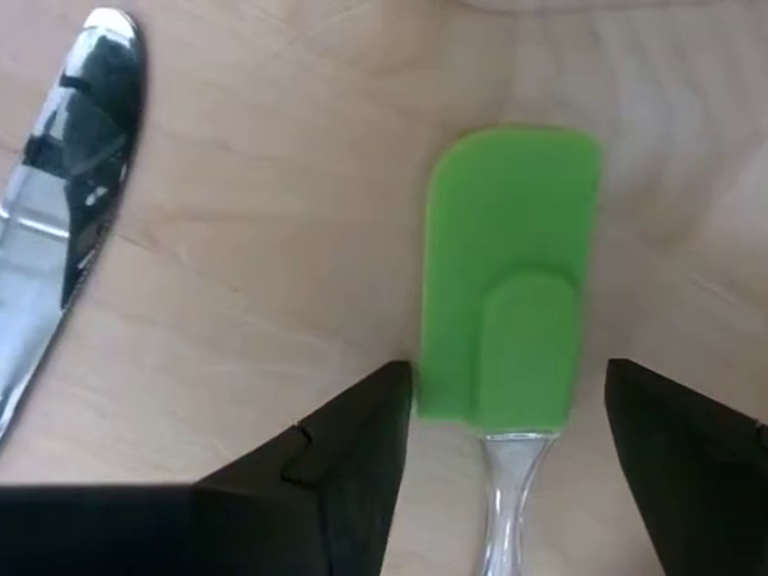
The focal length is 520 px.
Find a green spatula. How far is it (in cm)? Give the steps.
Pixel: (512, 304)
Endpoints: (421, 340), (577, 358)
Apparent size = sqrt((577 - 421)^2 + (358 - 340)^2) = 157 px
Physical size: about 3.1 cm
Depth = focal length * physical size / apparent size = 520 * 3.1 / 157 = 10.3 cm
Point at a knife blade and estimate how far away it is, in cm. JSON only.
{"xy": [52, 240], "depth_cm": 9.2}
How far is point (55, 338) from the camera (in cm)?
9.8
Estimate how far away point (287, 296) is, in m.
0.101
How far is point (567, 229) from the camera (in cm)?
9.6
